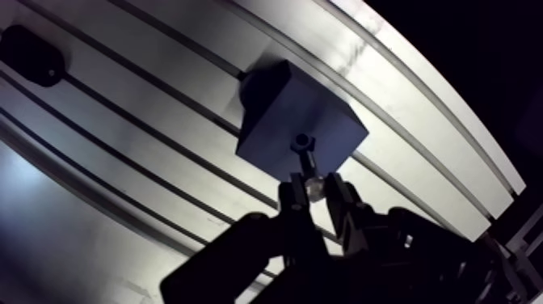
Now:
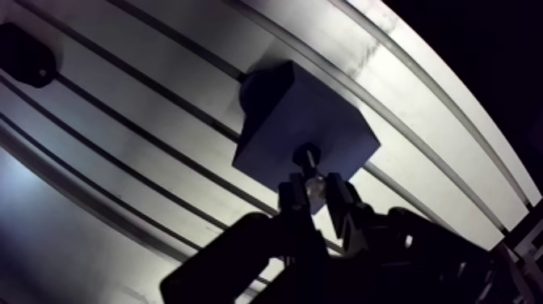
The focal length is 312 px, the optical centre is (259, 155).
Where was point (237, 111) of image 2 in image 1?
[237, 107]
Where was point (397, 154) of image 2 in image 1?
[385, 144]
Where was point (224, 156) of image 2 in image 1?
[225, 149]
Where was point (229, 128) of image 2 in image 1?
[230, 123]
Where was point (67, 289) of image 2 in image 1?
[69, 287]
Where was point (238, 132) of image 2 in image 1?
[238, 126]
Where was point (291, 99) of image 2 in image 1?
[288, 92]
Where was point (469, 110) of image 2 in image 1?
[451, 103]
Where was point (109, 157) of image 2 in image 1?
[115, 153]
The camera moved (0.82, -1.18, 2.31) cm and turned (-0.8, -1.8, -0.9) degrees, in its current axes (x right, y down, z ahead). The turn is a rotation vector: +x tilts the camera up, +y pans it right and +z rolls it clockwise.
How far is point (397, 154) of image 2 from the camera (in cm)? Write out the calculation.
Same point in image 1: (385, 144)
Lens distortion: too large to triangulate
Estimated depth ≈ 27.9 cm
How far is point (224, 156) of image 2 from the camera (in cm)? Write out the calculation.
Same point in image 1: (225, 149)
Lens distortion: small
Corrected for the turn = (225, 149) rotated by (0.8, 1.8, 0.9) degrees = (235, 144)
Parallax in y = 144 - 156 = -12 px
Pixels from centre = 144 - 155 = -11 px
Depth = (focal length * move down - pixels from centre * move ahead) / parallax = (312 * (-1.18) - (-11) * 2.31) / (-12) = (-368.16 - (-25.41)) / (-12) = -342.75 / (-12) = 28.6 cm
